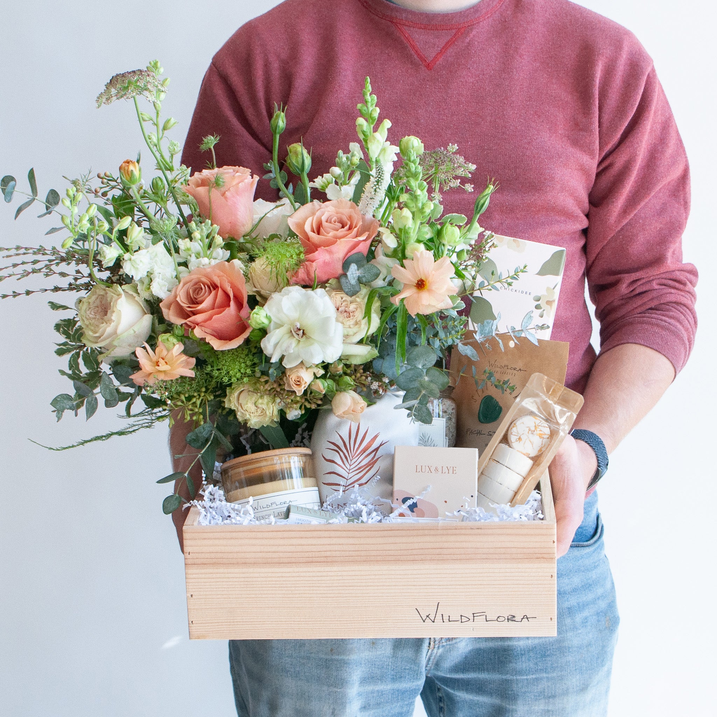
Q: how far away is the wooden gift box at pixel x=373, y=578 from the camera in this shot
Measure in centimeters. Round it.
A: 87 centimeters
Q: how long is the wooden gift box at pixel x=373, y=578
Measure in centimeters. Round it.
A: 31 centimeters
Q: What's the distance from my viewpoint to the kraft paper pouch at pixel x=498, y=382? Measure in centimeters. Round it.
A: 97 centimeters
